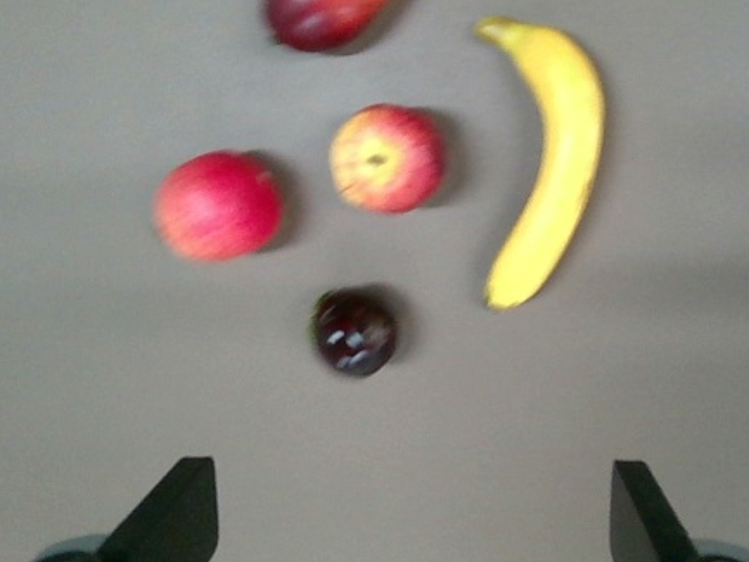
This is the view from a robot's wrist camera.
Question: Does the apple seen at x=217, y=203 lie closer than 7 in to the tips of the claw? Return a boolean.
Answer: False

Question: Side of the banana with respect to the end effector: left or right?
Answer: right

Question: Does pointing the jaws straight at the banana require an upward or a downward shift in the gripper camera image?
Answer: up

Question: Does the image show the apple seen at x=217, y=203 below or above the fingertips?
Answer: Above

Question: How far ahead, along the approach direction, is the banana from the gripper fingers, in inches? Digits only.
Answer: 10.2

